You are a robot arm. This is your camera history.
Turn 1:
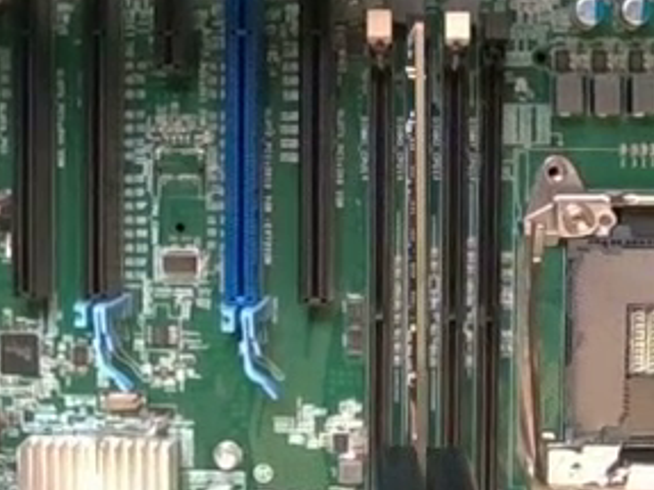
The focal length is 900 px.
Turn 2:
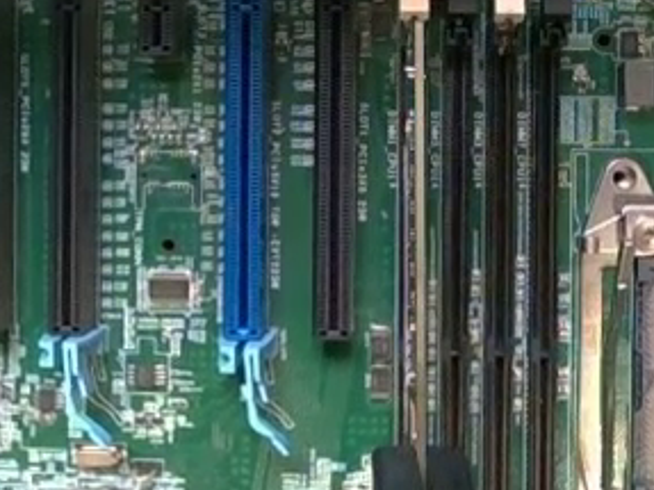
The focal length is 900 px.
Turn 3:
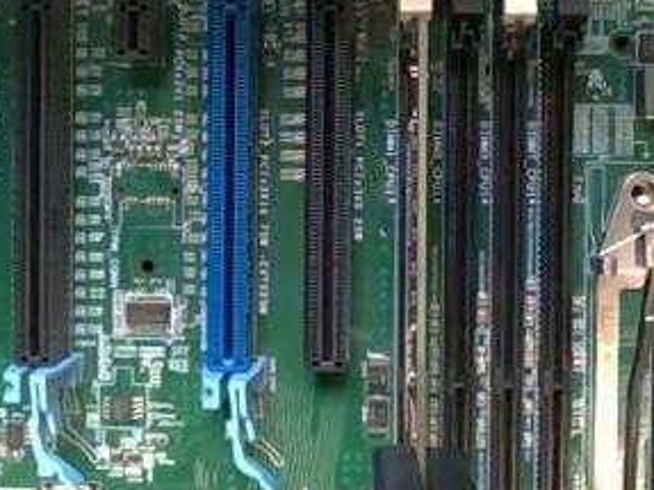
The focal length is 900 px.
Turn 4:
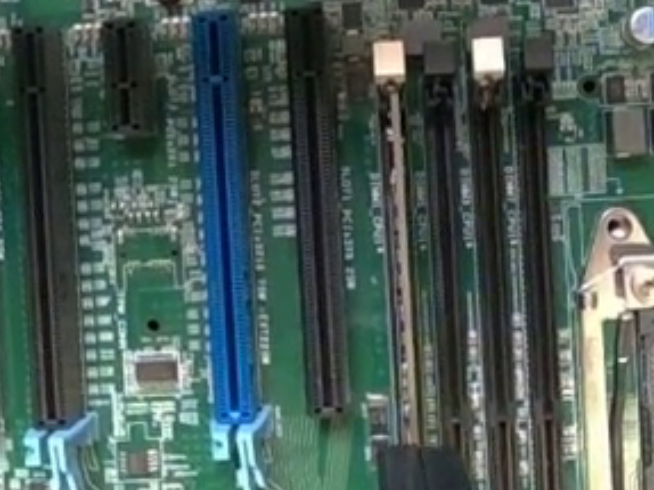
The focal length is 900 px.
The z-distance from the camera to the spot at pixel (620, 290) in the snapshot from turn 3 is 0.194 meters.
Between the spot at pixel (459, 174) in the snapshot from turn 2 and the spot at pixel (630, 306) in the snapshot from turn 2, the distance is 0.051 meters.
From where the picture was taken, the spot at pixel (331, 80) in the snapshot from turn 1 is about 0.251 meters away.
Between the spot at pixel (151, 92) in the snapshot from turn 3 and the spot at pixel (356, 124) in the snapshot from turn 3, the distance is 0.046 meters.
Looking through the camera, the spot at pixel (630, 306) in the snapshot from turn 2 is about 0.211 meters away.
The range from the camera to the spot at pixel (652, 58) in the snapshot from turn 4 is 0.198 meters.
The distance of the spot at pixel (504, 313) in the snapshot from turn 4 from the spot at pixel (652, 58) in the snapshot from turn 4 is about 0.067 meters.
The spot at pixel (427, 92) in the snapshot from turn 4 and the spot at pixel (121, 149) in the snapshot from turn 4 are 0.072 meters apart.
